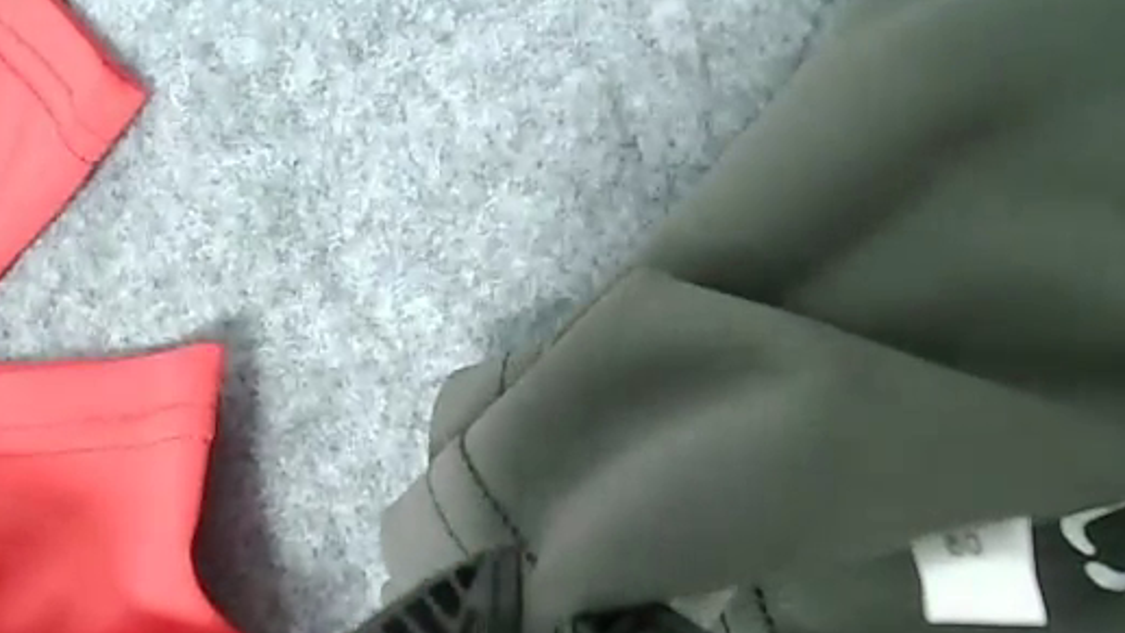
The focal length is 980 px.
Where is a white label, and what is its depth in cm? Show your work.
Location: (997, 599)
Opposite edges: (924, 590), (1033, 571)
Size in the image = √((1033 - 924)² + (590 - 571)²) = 111 px
Actual size ≈ 1.5 cm
Depth = focal length × actual size / size in the image = 980 × 1.5 / 111 = 13.2 cm
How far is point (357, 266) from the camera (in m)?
0.180
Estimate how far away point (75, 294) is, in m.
0.196
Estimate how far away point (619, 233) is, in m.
0.168
